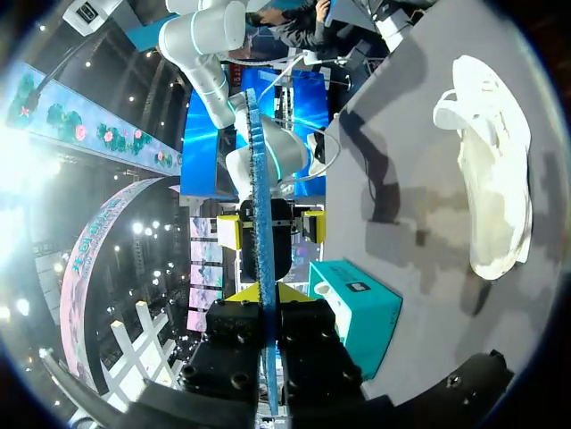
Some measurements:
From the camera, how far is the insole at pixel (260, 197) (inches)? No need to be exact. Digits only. 3
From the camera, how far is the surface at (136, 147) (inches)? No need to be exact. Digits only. 126
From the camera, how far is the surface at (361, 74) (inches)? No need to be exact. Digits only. 58
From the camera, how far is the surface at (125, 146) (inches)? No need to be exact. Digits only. 112
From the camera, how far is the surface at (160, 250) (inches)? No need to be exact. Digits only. 182
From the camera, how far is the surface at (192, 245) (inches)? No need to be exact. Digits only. 226
